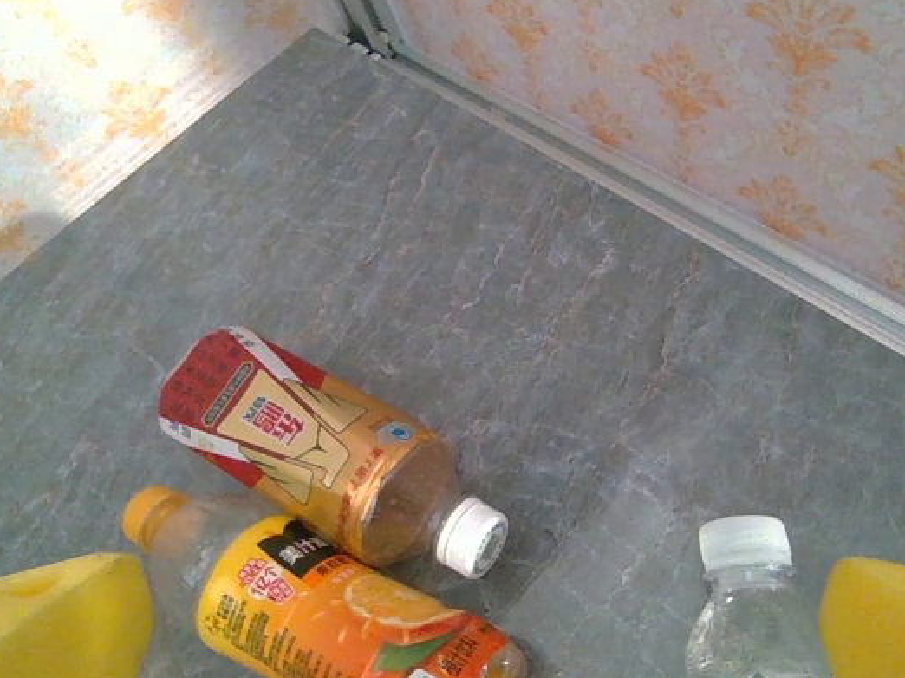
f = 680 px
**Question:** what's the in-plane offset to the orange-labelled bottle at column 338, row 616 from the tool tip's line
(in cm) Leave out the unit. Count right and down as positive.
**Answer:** [-5.6, +13.8]

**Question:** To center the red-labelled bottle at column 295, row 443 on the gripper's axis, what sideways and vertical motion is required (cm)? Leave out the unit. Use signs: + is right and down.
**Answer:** [-8.3, +10.1]

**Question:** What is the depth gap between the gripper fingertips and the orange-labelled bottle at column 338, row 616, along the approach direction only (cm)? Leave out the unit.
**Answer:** 11.6

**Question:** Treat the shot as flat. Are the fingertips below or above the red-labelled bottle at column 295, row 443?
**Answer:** below

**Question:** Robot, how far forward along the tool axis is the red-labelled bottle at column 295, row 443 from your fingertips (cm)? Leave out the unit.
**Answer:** 17.8

